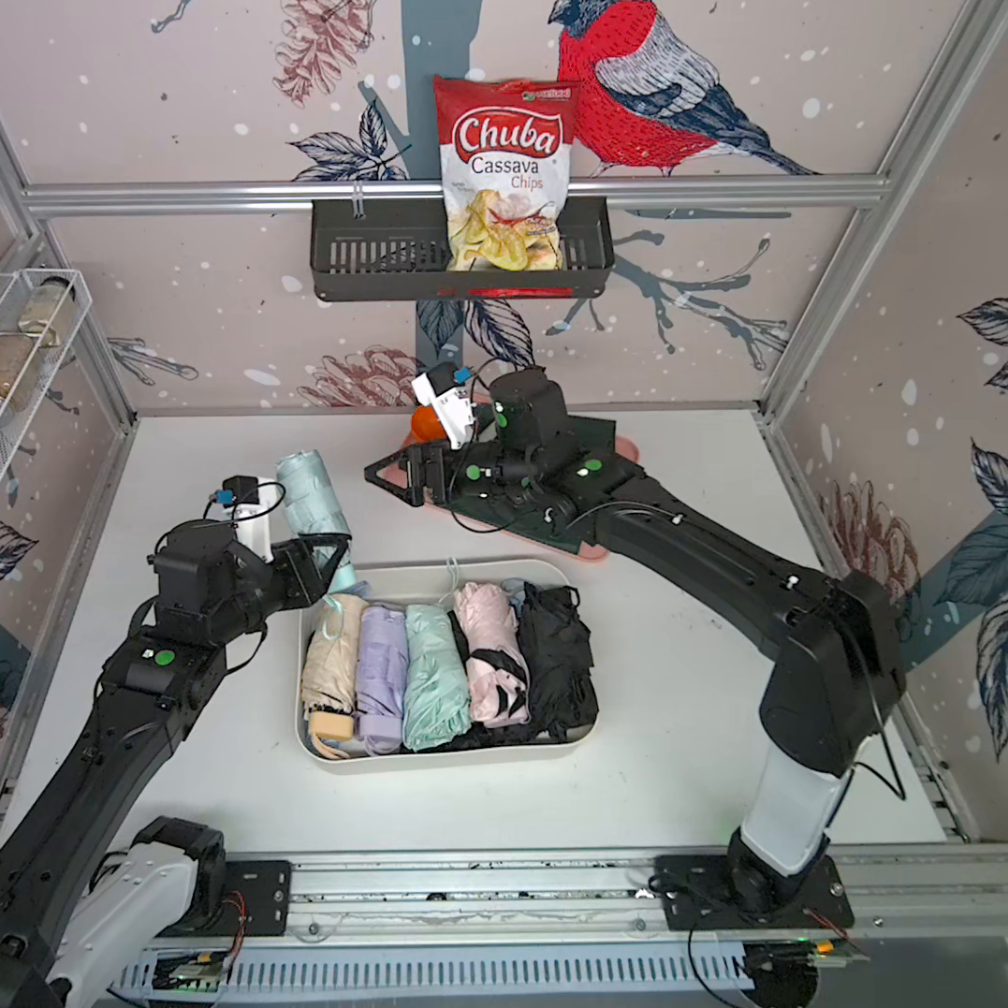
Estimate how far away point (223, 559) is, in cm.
59.4
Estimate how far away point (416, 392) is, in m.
0.736
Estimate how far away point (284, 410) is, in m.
1.269
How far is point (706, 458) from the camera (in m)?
1.162
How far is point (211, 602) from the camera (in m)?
0.603
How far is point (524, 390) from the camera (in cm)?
63.8
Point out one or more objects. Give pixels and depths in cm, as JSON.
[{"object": "beige folded umbrella", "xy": [335, 642], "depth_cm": 83.9}]
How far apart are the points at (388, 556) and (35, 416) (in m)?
0.501
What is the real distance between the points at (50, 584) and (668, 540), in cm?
93.5
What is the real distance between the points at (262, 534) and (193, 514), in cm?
43.8
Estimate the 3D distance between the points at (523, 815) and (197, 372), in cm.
88.7
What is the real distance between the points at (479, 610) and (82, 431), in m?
0.759
